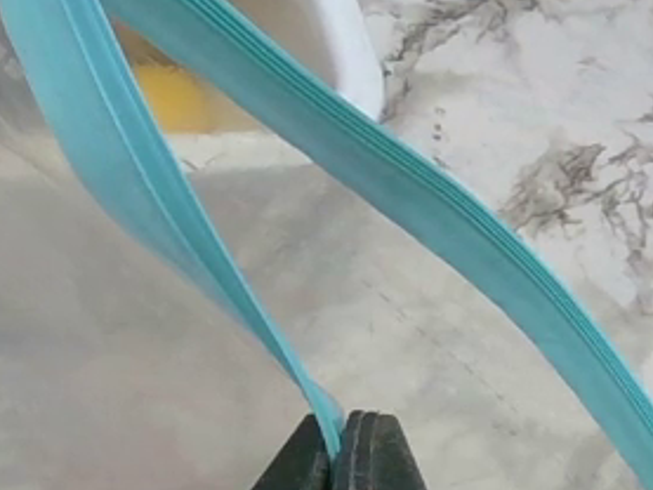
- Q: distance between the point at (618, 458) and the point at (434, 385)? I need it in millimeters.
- Somewhere around 95mm.
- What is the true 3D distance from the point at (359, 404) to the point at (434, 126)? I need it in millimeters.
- Around 176mm, point to point.
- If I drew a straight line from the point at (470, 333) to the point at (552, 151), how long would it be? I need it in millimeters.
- Roughly 140mm.
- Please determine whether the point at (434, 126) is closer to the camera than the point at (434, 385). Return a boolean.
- False
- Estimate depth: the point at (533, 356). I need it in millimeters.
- I'd estimate 482mm.
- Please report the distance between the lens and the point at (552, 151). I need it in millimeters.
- Close to 565mm.
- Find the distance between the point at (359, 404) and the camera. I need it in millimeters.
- I'd estimate 440mm.
